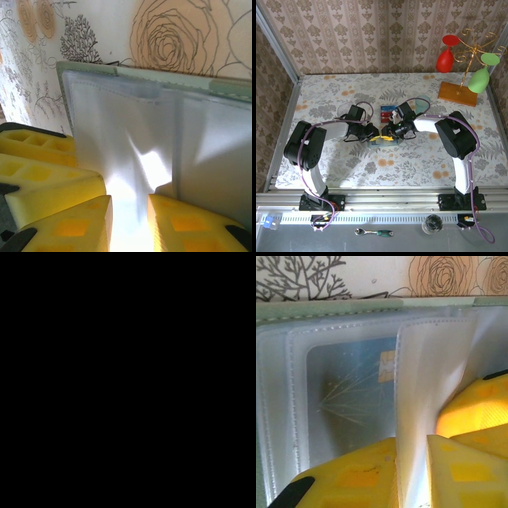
- whats the distance to the bluish card near (354, 388) from the gripper fingers
Roughly is fine. Say it as you would aloud.
- Three centimetres
